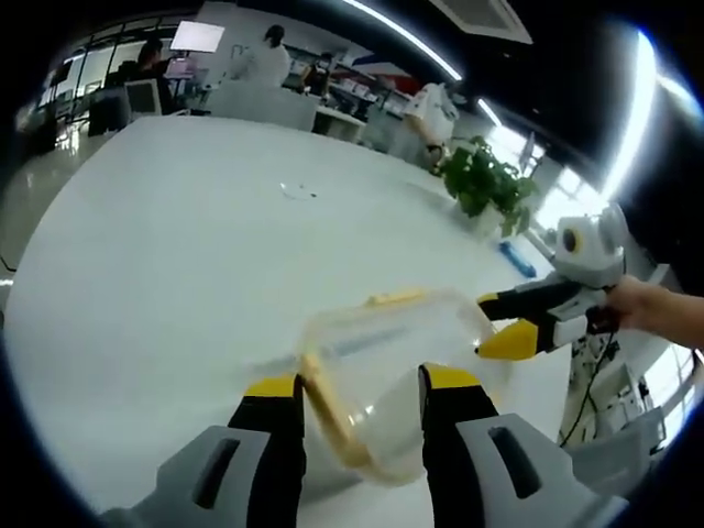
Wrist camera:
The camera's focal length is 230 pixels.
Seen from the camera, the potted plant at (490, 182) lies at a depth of 23.0 in.
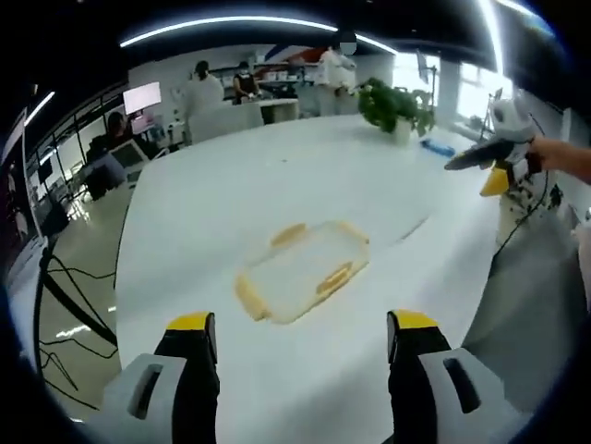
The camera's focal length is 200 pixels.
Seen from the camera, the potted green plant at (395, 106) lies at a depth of 24.8 in.
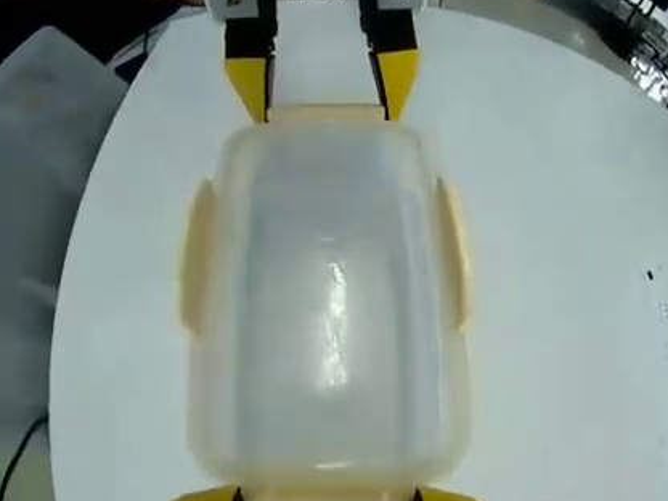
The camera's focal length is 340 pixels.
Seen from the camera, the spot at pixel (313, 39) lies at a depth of 15.0 in.
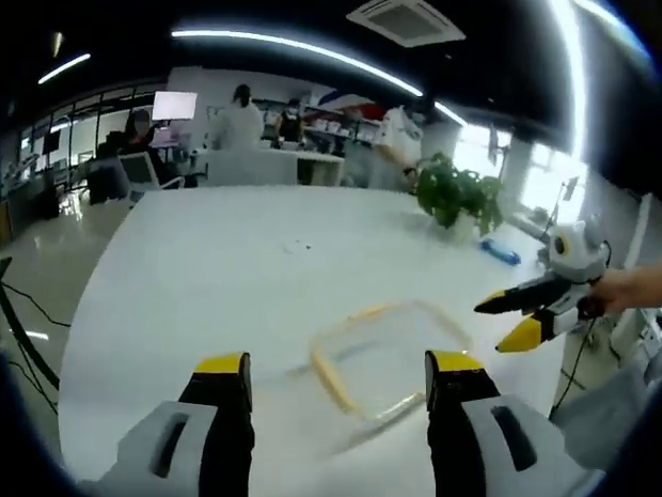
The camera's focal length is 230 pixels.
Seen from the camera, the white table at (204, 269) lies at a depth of 14.9 in.
